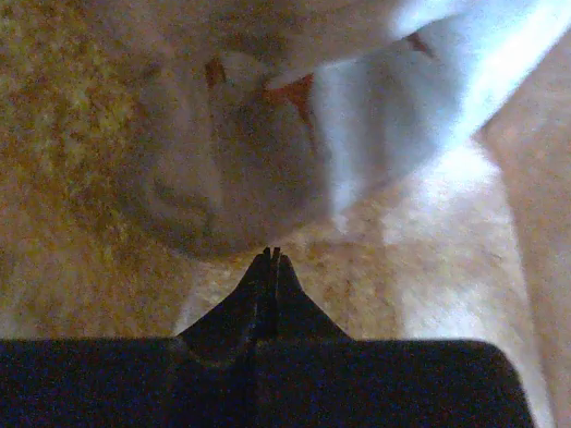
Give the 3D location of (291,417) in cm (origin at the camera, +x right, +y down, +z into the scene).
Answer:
(0.0, 1.4, 3.1)

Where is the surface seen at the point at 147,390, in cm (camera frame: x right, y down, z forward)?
(-1.1, 1.4, 3.3)

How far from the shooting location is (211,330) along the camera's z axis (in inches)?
3.23

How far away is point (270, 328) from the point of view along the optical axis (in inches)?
3.39

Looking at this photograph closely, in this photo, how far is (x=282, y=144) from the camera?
0.172 metres

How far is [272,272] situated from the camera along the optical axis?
120mm

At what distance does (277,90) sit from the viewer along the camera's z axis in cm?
17.0

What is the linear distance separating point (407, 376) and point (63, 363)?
2.6 cm

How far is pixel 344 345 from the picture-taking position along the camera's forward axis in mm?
34

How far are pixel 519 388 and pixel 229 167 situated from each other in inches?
5.91

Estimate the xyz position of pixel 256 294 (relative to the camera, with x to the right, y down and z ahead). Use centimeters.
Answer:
(-0.7, 1.9, 10.3)

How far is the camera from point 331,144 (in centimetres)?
17.0

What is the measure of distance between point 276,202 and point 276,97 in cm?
4.2

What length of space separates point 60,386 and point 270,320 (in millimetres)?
60

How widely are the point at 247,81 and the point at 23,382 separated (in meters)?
0.151

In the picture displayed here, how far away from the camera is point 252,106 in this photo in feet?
0.562

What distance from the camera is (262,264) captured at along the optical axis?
5.11 inches
